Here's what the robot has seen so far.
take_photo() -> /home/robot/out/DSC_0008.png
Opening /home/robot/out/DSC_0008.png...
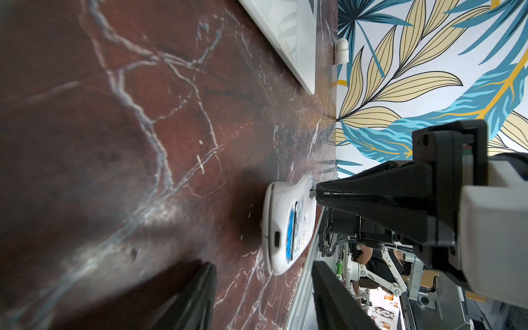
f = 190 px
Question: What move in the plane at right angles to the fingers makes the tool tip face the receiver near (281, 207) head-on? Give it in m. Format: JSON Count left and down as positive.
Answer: {"left_m": -0.011, "down_m": -0.015}

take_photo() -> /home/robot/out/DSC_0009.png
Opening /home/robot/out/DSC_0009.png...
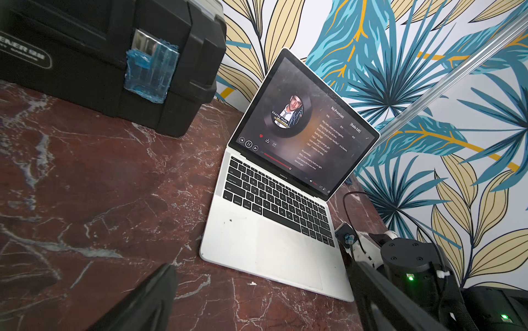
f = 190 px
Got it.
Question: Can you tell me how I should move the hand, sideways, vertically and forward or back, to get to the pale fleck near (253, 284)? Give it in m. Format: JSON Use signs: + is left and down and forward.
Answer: {"left_m": 0.014, "down_m": 0.169, "forward_m": 0.099}

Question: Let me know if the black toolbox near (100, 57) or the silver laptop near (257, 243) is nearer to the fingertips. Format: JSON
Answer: {"estimate": "silver laptop"}

